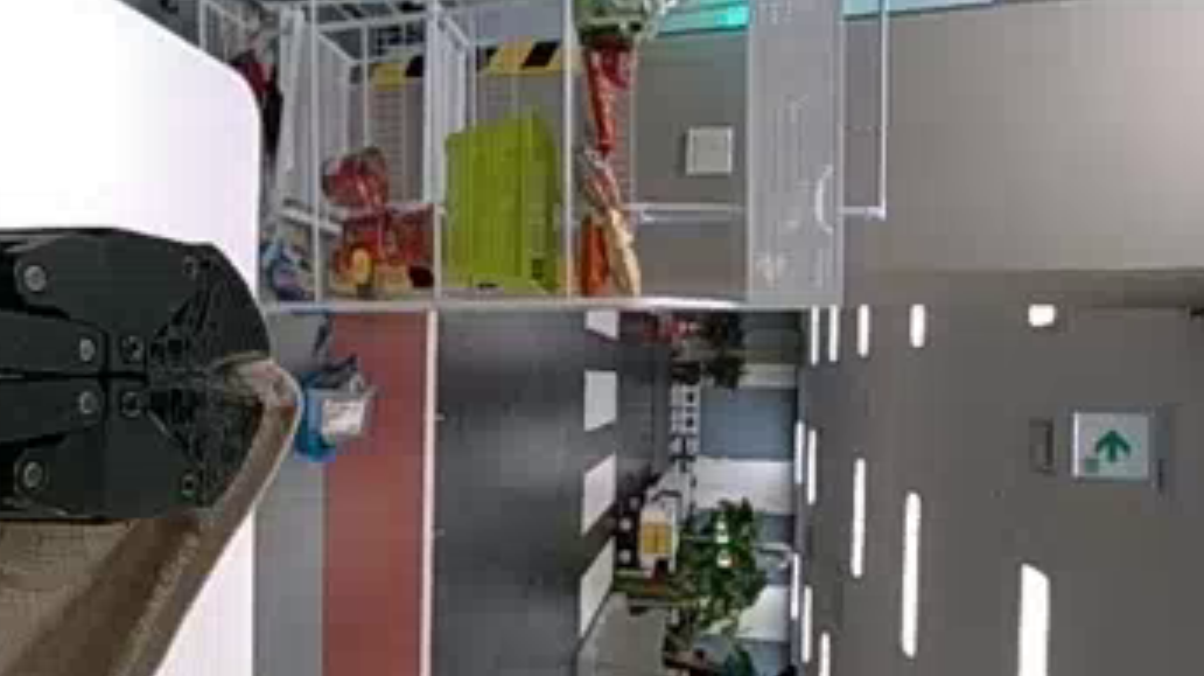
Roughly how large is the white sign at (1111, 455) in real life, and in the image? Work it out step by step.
Real size: about 21.9 cm
Edges: (1111, 415), (1111, 478)
Size in pixels = 478 - 415 = 63 px
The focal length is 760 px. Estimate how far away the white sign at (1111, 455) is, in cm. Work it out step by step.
Distance = focal length * real size / size in pixels = 760 * 21.9 / 63 = 264.2 cm
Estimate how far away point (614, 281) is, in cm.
154.8
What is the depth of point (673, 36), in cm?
212.4
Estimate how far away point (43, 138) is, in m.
0.476
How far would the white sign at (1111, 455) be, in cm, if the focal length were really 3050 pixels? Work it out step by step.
Distance = focal length * real size / size in pixels = 3050 * 21.9 / 63 = 1060.2 cm
